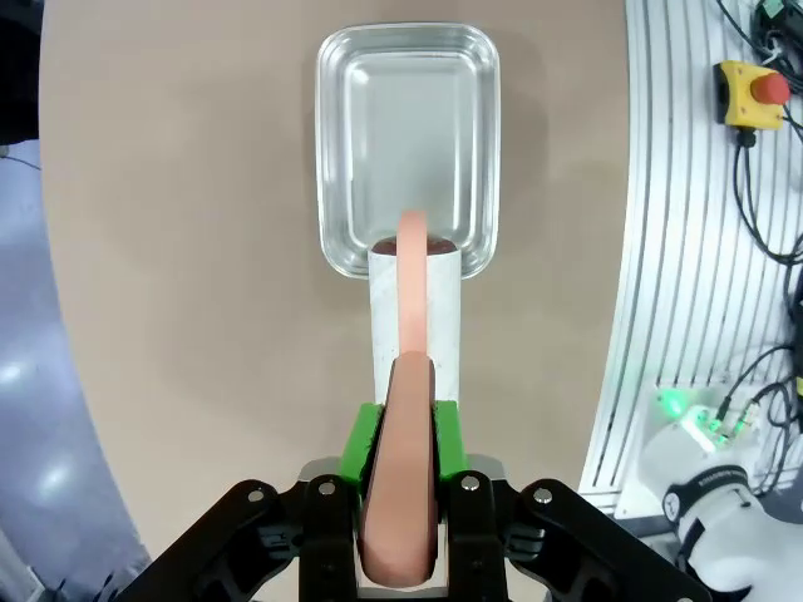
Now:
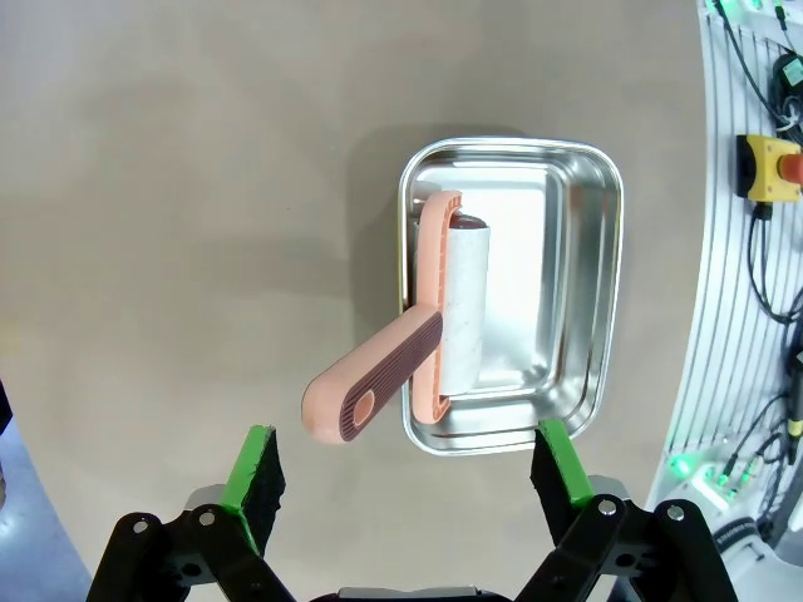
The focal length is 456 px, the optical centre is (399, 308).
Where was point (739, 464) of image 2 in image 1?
[733, 414]
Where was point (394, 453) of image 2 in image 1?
[338, 301]
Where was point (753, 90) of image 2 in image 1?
[732, 26]
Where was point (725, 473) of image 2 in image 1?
[718, 418]
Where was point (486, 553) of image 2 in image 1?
hidden
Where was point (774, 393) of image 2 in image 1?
[779, 342]
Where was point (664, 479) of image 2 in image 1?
[650, 416]
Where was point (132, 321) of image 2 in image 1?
[149, 186]
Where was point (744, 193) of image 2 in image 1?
[722, 119]
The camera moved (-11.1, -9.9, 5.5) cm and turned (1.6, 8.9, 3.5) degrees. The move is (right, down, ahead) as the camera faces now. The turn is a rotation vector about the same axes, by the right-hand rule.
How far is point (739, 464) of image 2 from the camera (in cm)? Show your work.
Same point in image 1: (733, 414)
Lens distortion: too large to triangulate
Estimated depth ≈ 51.7 cm
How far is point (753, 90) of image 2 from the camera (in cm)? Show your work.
Same point in image 1: (732, 26)
Lens distortion: too large to triangulate
Estimated depth ≈ 40.7 cm
